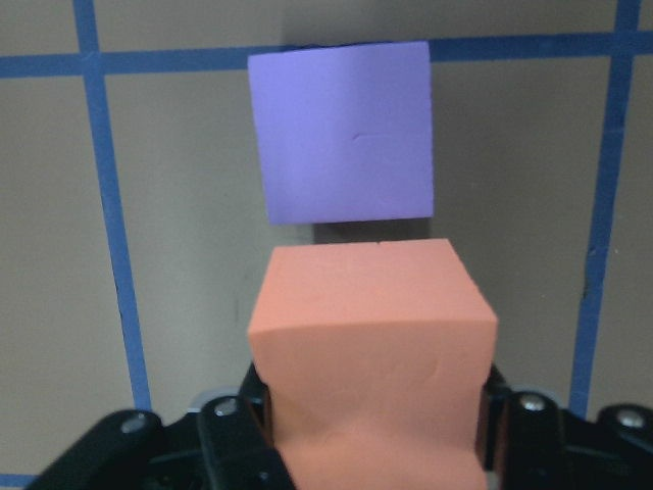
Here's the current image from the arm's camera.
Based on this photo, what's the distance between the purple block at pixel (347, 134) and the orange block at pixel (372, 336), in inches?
That's roughly 2.9 in.
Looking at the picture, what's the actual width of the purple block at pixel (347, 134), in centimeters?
It measures about 5.9 cm.
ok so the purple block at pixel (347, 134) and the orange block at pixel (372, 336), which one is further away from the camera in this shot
The purple block is the more distant one.
